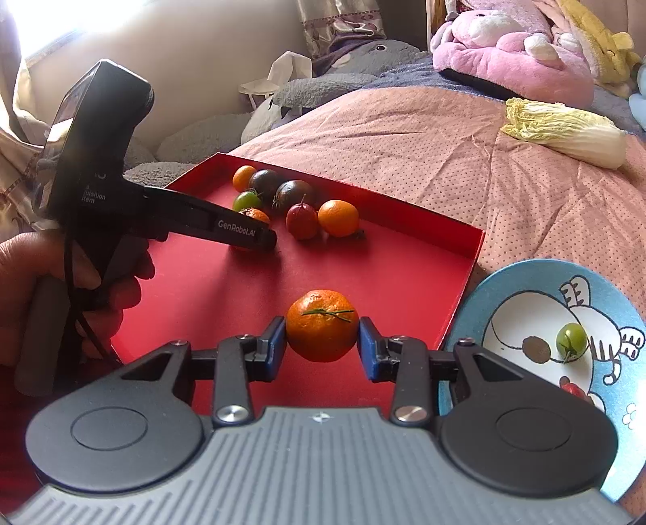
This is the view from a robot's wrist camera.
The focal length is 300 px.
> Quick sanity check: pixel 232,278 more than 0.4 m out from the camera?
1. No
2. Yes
1
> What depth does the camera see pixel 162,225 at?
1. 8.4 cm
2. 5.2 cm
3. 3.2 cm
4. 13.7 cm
4
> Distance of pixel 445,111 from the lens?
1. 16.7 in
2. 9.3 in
1
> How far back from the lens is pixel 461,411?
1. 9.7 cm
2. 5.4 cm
2
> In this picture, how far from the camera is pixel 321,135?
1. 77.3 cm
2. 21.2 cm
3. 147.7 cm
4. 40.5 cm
4
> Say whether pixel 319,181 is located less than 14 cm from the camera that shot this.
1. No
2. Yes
1
